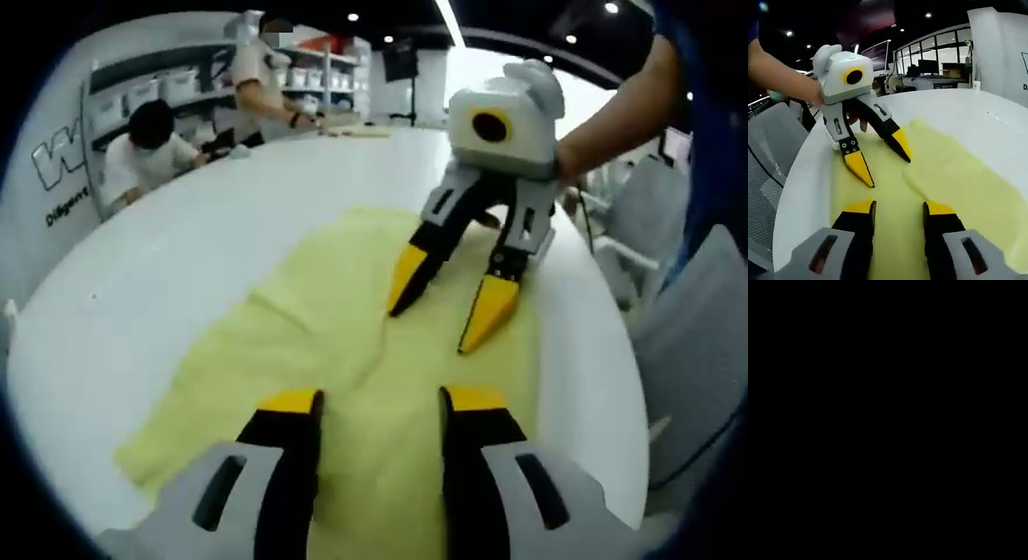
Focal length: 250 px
the garment at <350, 350>–the table at <175, 256> distance ... 26.1 cm
the table at <175, 256> z-depth ... 23.3 cm
estimated 3D distance, the spot at pixel <347, 458> to the spot at pixel <455, 285> ... 14.9 cm
the garment at <350, 350> depth (from camera) ... 14.8 cm
measured depth of the spot at pixel <468, 307> ... 17.5 cm
the spot at pixel <347, 458>/the spot at pixel <375, 82> closer to camera ... the spot at pixel <347, 458>
